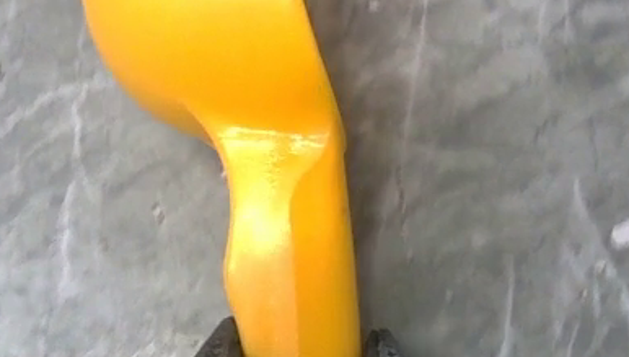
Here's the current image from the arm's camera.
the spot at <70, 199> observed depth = 16 cm
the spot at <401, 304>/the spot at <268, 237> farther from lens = the spot at <401, 304>
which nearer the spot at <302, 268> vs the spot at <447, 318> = the spot at <302, 268>
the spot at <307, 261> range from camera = 13 cm
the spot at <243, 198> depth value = 13 cm
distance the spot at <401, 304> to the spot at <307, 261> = 4 cm
